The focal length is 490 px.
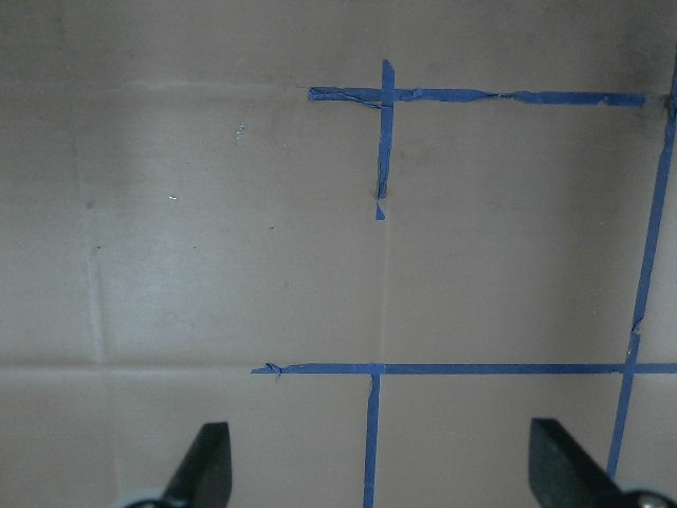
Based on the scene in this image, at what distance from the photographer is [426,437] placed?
47.2 cm

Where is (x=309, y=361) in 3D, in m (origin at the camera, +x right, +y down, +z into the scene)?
(-0.029, 0.098, 0.449)

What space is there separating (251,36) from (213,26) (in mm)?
30

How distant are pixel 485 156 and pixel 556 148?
0.199 ft

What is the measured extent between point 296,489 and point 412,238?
0.887 ft

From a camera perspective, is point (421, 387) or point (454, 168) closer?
point (454, 168)

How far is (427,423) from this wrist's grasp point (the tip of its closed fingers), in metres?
0.333

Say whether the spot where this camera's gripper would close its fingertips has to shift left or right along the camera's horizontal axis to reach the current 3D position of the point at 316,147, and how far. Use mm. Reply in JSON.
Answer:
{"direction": "left", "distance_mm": 31}

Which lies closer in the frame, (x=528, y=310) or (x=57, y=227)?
(x=57, y=227)

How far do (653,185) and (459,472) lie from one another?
1.046 feet

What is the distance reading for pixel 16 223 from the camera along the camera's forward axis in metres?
0.409

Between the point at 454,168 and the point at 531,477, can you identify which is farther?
the point at 454,168

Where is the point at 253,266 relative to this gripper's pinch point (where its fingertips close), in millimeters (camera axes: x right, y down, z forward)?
(-87, -47, 265)

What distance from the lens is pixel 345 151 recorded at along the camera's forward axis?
406 mm

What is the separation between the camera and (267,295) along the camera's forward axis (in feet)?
1.419

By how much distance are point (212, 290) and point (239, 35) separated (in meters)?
0.210

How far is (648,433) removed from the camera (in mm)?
480

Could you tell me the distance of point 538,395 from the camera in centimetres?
46.5

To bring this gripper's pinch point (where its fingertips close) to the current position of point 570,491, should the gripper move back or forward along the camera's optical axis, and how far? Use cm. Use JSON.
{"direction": "back", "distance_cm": 4.1}

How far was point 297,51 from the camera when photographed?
38.6 cm

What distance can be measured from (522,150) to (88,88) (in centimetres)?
35.3

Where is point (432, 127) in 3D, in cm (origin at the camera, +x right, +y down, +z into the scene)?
(7.5, -10.4, 40.4)

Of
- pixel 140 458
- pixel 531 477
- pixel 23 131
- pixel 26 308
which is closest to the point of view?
pixel 531 477

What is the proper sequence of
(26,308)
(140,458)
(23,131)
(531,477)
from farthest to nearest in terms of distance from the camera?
(140,458) > (26,308) > (23,131) > (531,477)

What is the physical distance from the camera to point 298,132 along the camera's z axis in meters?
0.401

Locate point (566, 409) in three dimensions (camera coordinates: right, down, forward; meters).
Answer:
(0.216, 0.148, 0.470)

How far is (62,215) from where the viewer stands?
409mm
